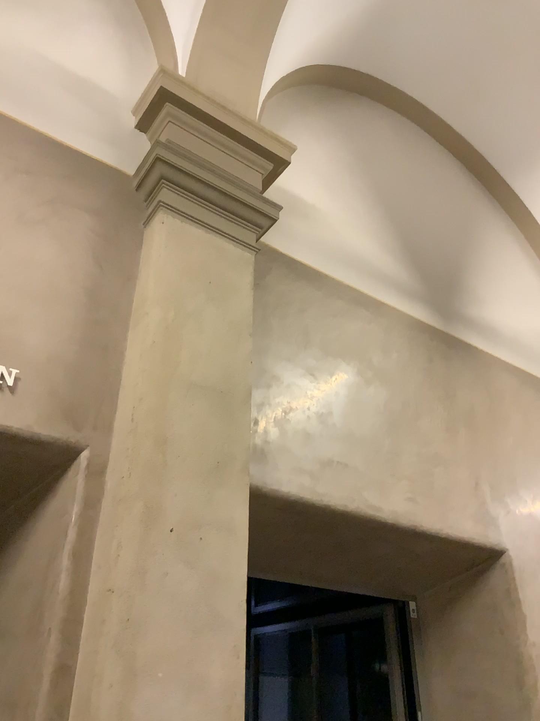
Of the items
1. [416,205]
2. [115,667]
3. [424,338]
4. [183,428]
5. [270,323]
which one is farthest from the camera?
[416,205]

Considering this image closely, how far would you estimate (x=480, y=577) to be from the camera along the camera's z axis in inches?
139

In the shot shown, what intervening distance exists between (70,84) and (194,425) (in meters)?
1.96

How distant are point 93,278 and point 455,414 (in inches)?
95.1

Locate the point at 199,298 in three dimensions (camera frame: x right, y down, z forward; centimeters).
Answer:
(-31, -25, 272)

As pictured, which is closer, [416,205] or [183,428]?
[183,428]

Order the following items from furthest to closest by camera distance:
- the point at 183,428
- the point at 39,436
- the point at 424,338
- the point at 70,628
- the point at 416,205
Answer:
the point at 416,205 → the point at 424,338 → the point at 183,428 → the point at 39,436 → the point at 70,628

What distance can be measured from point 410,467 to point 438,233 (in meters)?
2.24

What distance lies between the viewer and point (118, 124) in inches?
125

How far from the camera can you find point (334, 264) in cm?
379

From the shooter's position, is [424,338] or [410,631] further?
[424,338]

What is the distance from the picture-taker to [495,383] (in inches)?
169

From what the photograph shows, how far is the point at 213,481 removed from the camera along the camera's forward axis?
234 centimetres

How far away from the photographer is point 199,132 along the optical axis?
3.21 m

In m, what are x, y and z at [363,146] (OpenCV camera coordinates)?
(0.75, -1.64, 4.76)

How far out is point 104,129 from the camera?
309cm

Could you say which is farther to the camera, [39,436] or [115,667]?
[39,436]

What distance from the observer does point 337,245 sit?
3908 millimetres

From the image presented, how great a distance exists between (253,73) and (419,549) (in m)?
2.96

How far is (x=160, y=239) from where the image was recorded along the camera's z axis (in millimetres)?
2760

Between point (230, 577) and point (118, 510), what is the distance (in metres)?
0.48

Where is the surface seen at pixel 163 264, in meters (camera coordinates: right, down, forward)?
(-0.47, -0.39, 2.67)

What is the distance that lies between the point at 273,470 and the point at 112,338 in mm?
941
